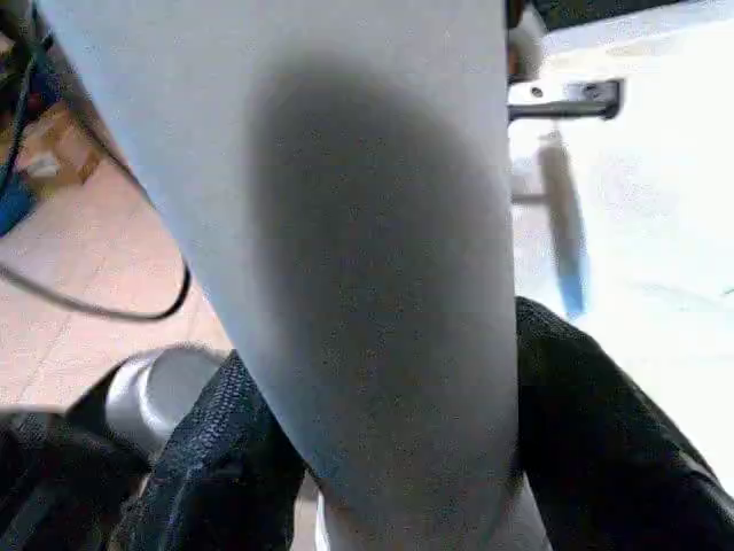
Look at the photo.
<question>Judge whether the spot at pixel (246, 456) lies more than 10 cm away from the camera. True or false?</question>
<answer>False.</answer>
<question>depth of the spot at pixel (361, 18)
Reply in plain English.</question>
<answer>Its depth is about 4.3 cm.</answer>
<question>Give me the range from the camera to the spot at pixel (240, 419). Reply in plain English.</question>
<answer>It's about 7.0 cm away.</answer>
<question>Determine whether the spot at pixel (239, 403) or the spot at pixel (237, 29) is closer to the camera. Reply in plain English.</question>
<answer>It's the spot at pixel (237, 29).</answer>
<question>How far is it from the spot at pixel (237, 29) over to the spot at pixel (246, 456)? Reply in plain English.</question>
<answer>It's about 5.6 cm.</answer>
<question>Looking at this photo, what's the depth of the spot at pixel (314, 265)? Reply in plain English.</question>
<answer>Close to 5.4 cm.</answer>
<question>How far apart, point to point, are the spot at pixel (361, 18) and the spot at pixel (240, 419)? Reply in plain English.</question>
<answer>Estimated: 5.8 cm.</answer>
